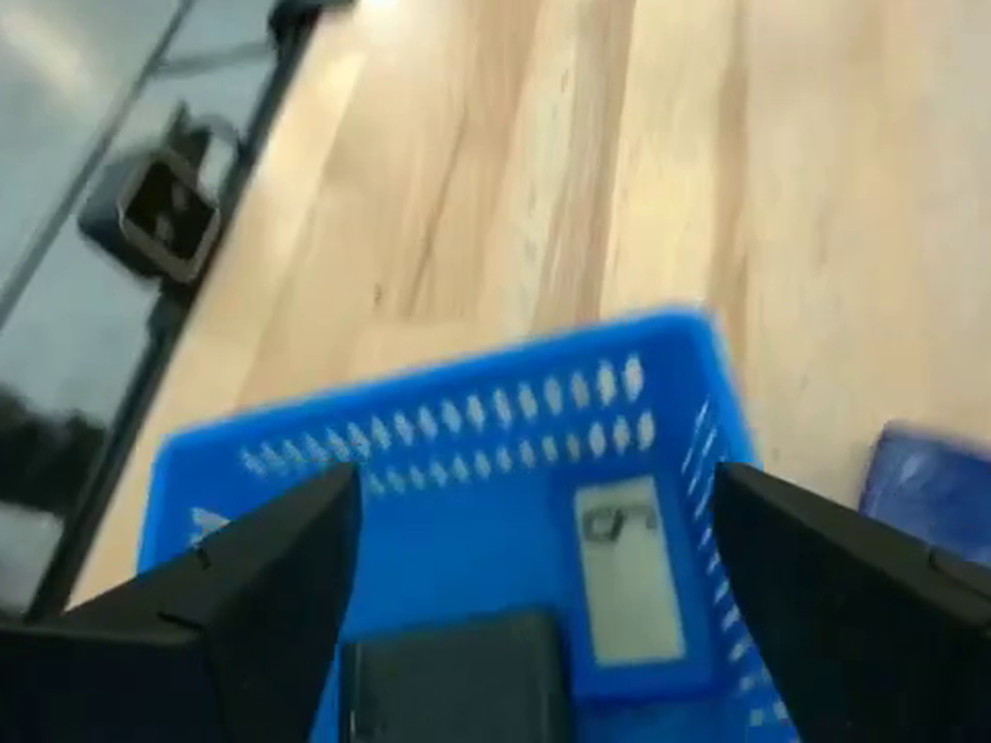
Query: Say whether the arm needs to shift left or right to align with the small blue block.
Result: right
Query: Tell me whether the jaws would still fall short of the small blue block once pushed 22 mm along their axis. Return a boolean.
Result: True
